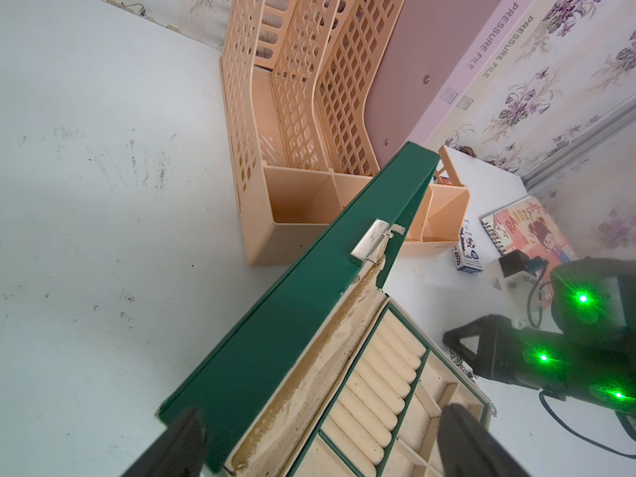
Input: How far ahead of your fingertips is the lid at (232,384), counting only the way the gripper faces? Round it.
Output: 2 centimetres along the approach axis.
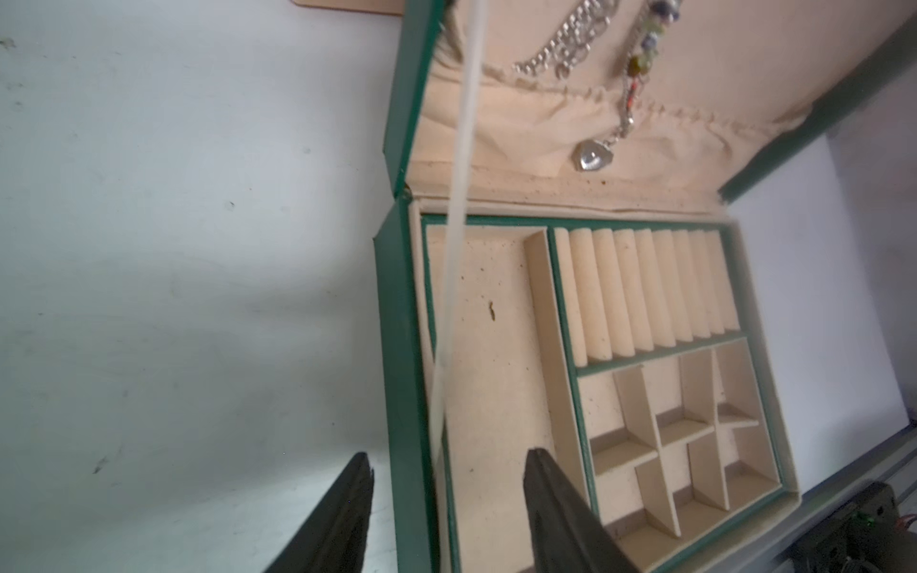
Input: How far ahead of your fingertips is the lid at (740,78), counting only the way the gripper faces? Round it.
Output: 11 centimetres along the approach axis.
